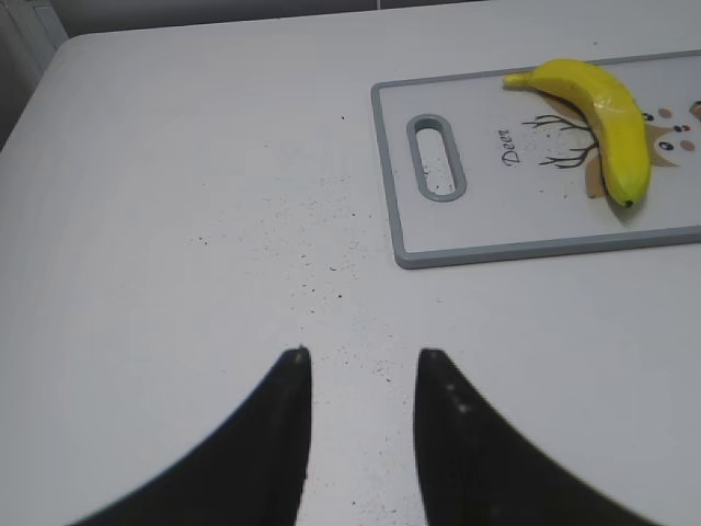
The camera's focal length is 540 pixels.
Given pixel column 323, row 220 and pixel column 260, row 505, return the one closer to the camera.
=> pixel column 260, row 505
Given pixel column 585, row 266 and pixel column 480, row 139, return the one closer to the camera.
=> pixel column 585, row 266
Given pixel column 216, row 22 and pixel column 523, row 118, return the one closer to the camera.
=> pixel column 523, row 118
